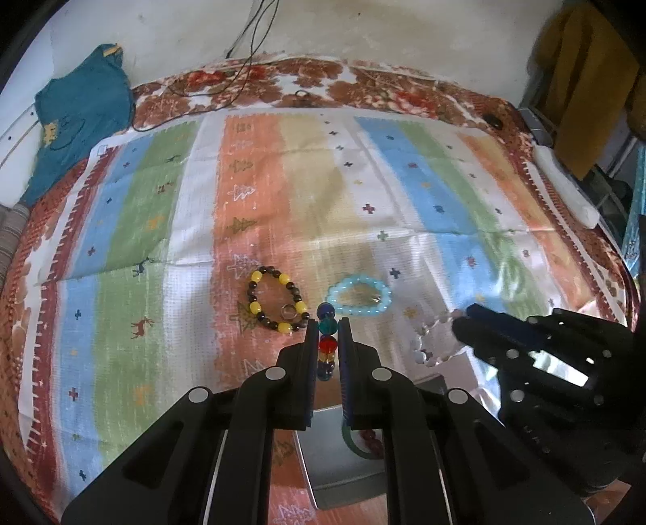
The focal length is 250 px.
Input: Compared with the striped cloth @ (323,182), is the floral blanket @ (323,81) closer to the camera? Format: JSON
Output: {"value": false}
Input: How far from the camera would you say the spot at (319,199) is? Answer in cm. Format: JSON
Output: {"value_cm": 37.1}
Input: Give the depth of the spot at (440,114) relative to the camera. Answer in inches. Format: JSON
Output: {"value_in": 25.9}
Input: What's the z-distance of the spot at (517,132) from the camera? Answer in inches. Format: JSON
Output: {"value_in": 27.2}
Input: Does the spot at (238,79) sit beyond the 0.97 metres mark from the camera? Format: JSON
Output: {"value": false}
